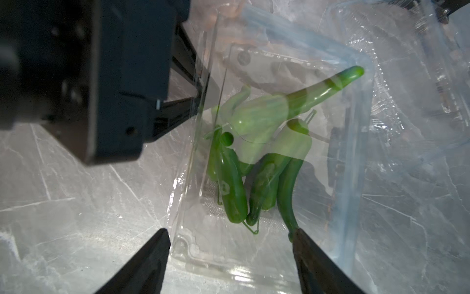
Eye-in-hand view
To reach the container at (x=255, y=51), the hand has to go right.
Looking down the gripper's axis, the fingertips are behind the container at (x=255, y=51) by 17.3 centimetres.
